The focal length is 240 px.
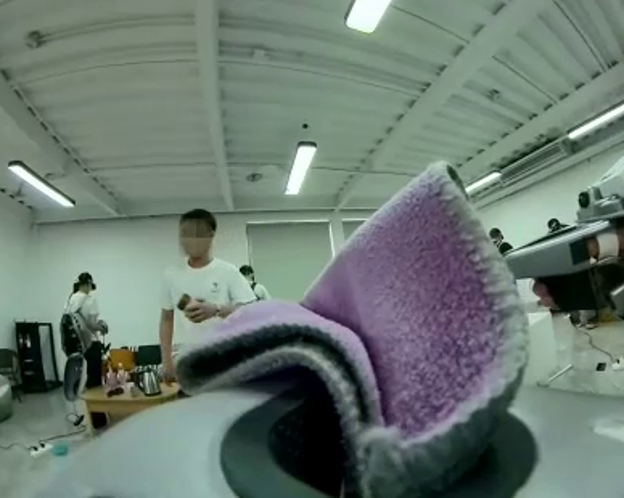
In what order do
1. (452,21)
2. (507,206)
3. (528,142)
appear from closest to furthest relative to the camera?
(452,21) → (528,142) → (507,206)

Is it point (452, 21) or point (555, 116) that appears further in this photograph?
point (555, 116)

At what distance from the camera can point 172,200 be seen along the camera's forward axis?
12.901 ft

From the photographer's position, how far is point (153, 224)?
3.954m

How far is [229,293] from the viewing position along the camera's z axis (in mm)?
1453

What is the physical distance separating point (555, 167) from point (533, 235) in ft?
4.589

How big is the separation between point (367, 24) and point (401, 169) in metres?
2.796

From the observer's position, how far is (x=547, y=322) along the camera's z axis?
1603 mm

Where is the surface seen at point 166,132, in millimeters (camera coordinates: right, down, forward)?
(-1591, -1203, 2346)

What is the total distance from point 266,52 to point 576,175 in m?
4.896

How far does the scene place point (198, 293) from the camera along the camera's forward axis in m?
1.401

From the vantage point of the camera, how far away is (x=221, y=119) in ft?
6.891

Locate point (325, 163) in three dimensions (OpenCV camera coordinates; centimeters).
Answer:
(16.8, -121.4, 331.9)

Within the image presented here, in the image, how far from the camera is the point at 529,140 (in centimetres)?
261.5

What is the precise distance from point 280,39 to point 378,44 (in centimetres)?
75.6

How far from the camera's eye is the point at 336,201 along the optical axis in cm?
457.6

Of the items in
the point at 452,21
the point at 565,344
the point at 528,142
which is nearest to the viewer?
the point at 452,21

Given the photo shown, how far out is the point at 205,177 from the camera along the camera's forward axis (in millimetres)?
3383

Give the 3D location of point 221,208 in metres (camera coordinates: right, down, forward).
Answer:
(-1.570, -0.689, 4.152)

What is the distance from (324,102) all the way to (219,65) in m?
1.005

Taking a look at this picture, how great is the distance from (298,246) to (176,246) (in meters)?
2.115

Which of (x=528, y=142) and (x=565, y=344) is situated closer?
(x=565, y=344)

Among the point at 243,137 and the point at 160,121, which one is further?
the point at 243,137
